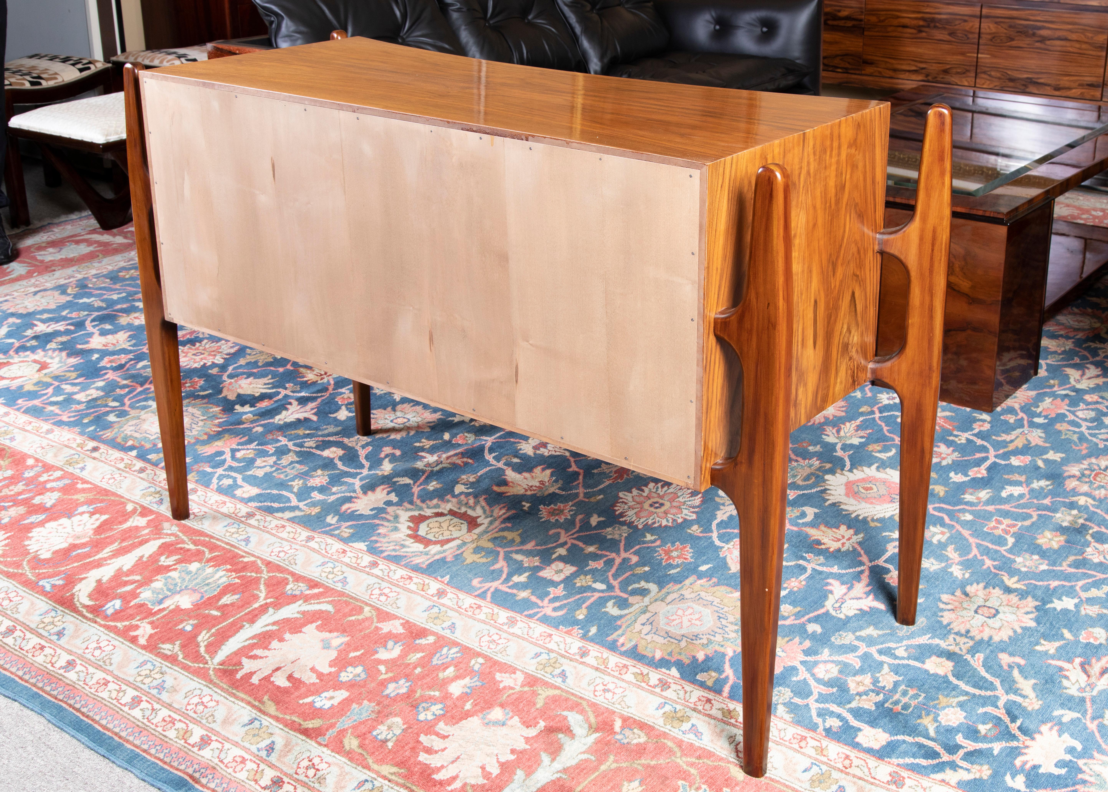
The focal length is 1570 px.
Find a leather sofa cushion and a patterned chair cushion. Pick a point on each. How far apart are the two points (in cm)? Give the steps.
Leather sofa cushion: pixel (717, 70), depth ≈ 478.6 cm
Patterned chair cushion: pixel (79, 119), depth ≈ 454.2 cm
Difference in the image plane ≈ 188.2 cm
Depth difference = 478.6 − 454.2 = 24.4 cm
Straight-line distance = √(difference in the image plane² + depth difference²) = √(188.2² + 24.4²) = 189.8 cm
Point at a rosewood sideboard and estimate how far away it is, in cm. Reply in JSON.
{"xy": [552, 265], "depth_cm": 211.8}
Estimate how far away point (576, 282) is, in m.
2.10
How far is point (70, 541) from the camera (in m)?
2.81
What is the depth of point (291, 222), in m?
2.43
